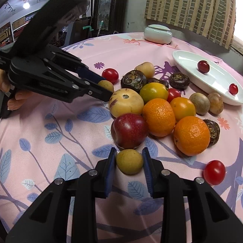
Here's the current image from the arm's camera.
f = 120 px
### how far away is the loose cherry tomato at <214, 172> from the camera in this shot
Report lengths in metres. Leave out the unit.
0.087

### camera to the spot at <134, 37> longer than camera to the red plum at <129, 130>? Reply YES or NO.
YES.

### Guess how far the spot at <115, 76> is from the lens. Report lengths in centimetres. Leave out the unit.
19.3

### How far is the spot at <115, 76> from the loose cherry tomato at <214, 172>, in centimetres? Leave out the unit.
20.7

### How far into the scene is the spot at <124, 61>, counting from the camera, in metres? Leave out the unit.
0.265

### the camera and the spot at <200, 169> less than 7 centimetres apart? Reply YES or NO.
NO.

